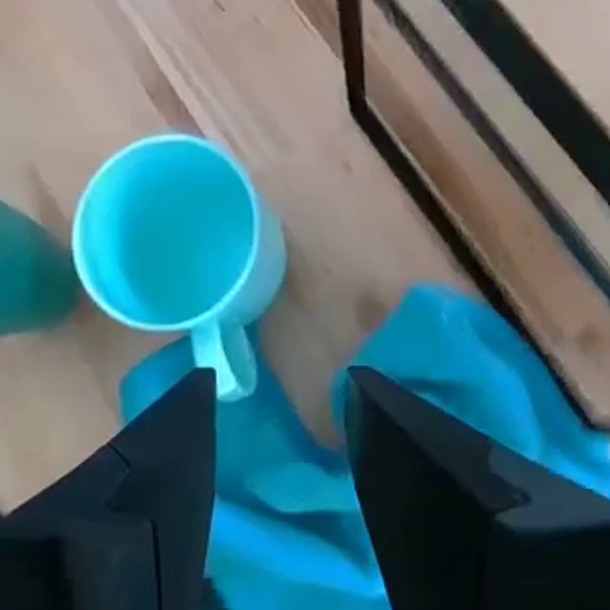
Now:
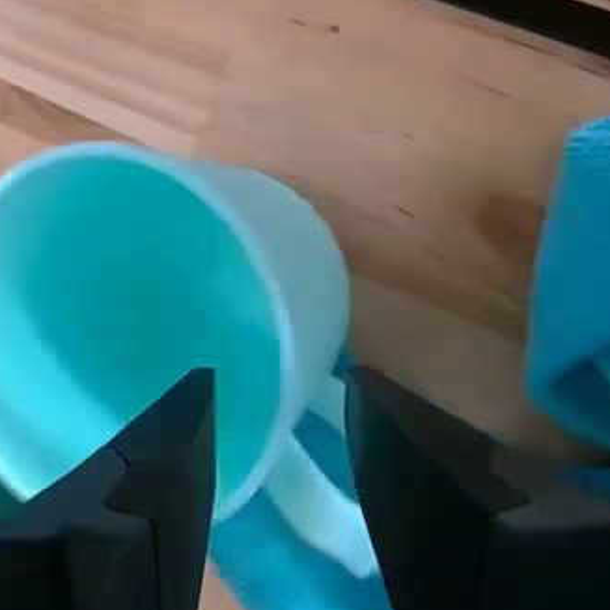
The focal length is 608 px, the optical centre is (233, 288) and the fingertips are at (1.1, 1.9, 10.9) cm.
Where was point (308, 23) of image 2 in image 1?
[339, 156]
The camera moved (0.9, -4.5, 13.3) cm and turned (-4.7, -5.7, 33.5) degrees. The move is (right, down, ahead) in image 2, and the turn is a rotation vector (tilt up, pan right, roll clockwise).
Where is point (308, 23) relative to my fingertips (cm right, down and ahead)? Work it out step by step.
Match in image 1: (339, 156)
Lens distortion: small
With the camera's turn undone = (339, 156) rotated by (4.7, 5.7, -33.5) degrees = (293, 47)
Shift in y = 47 - 23 = 24 px
Pixels from centre = 47 - 288 = -241 px
Depth = (focal length × move down - pixels from centre × move ahead) / shift = (608 × (-4.5) - (-241) × 13.3) / 24 = (-2736 - (-3205.3)) / 24 = 469.3 / 24 = 19.6 cm
Right of the camera = (x - centre x) × depth / focal length = (308 - 233) × 19.6 / 608 = 2.4 cm
Down from the camera = (y - centre y) × depth / focal length = (23 - 288) × 19.6 / 608 = -8.5 cm
Offset = (right, down, depth) - fingertips = (2.4, -8.5, 19.6) - (1.1, 1.9, 10.9) = (1.3, -10.4, 8.7) cm
If I closed now, would that point be between the fingertips? no
